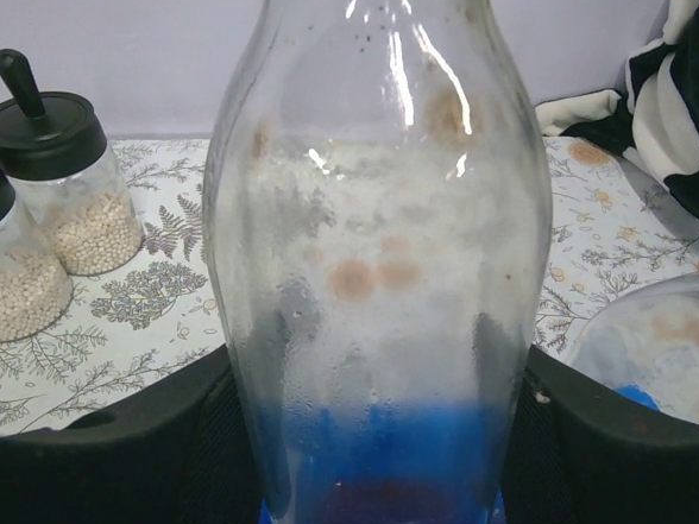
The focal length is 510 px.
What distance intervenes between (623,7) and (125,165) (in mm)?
475

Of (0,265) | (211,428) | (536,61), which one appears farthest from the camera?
(536,61)

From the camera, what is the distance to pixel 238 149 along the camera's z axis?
0.215ft

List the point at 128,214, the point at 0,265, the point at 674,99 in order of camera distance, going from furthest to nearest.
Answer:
the point at 674,99, the point at 128,214, the point at 0,265

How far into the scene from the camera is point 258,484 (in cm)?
10.9

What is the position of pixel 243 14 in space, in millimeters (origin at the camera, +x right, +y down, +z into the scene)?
(-89, -210, 440)

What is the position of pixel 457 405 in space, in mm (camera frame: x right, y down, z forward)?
(17, 23, 79)

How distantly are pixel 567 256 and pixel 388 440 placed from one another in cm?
36.0

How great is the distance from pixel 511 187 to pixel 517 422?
50 mm

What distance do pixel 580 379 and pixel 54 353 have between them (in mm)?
334

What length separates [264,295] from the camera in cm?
7.1

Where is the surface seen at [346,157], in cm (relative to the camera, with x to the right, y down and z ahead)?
(0.0, -1.3, 6.2)

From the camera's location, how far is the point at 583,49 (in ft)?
1.58

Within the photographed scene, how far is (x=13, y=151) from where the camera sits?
30.4 cm

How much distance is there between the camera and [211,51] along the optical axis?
0.47 meters

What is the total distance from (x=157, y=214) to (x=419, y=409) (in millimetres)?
386

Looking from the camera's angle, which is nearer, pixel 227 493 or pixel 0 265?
pixel 227 493

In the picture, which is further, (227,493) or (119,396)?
(119,396)

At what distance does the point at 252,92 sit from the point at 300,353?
0.118 feet

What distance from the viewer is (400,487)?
3.24 inches

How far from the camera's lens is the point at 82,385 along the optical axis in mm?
320

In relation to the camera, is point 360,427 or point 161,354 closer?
point 360,427

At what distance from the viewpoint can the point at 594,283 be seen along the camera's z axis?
377 millimetres
